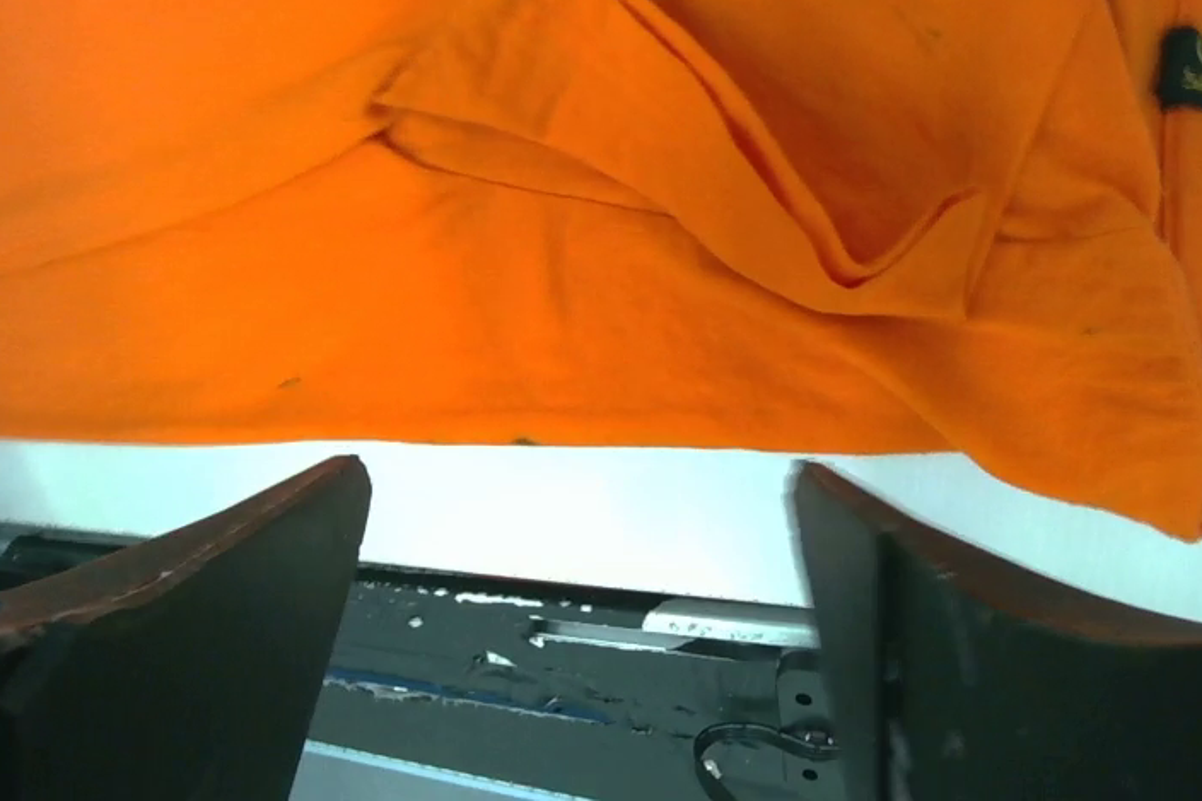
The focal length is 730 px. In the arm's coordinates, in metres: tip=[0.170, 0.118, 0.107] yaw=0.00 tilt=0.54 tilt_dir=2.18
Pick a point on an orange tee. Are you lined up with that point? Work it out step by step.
Orange tee: pixel (569, 238)
Where the gripper would land: (682, 324)
Gap right in the image ≈ -0.037 m
Gap up in the image ≈ 0.025 m
Image right, in the arm's axes = (cos(yaw), sin(yaw)) = (cos(0.00), sin(0.00)) = (1.000, 0.000)
Image up, in the arm's axes = (-sin(yaw), cos(yaw)) = (0.000, 1.000)
Move = gap right × image right + gap up × image up = -0.037 × (1.000, 0.000) + 0.025 × (0.000, 1.000) = (-0.037, 0.025) m
New position = tip + move = (0.170, 0.118) + (-0.037, 0.025) = (0.133, 0.143) m
Distance to move = √((-0.037)² + 0.025²) = 0.045 m
Lined up (within 0.02 m)? 0.045 ≥ 0.02, so no
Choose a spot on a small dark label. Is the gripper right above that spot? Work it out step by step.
Small dark label: pixel (1201, 69)
Where the gripper would land: (682, 324)
Gap right in the image ≈ 0.115 m
Gap up in the image ≈ 0.074 m
Image right, in the arm's axes = (cos(yaw), sin(yaw)) = (cos(0.00), sin(0.00)) = (1.000, 0.000)
Image up, in the arm's axes = (-sin(yaw), cos(yaw)) = (0.000, 1.000)
Move = gap right × image right + gap up × image up = 0.115 × (1.000, 0.000) + 0.074 × (0.000, 1.000) = (0.115, 0.074) m
New position = tip + move = (0.170, 0.118) + (0.115, 0.074) = (0.285, 0.192) m
Distance to move = √(0.115² + 0.074²) = 0.137 m
Lined up (within 0.02 m)? 0.137 ≥ 0.02, so no
